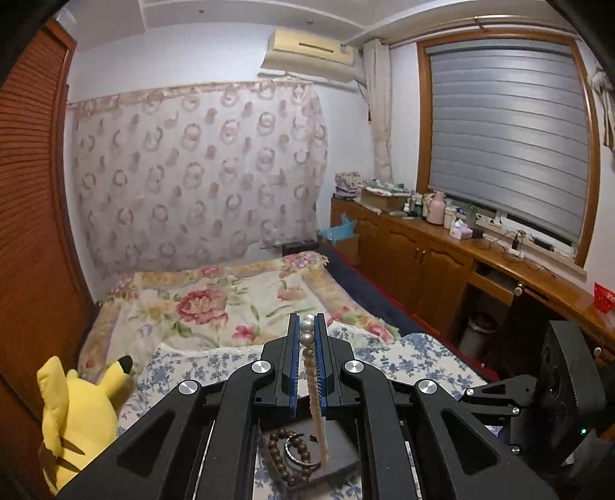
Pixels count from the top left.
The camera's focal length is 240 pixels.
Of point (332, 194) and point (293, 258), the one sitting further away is point (332, 194).
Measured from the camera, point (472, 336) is 1.28 metres away.
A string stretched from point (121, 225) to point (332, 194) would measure 1.99 metres.
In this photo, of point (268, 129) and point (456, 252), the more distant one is point (268, 129).
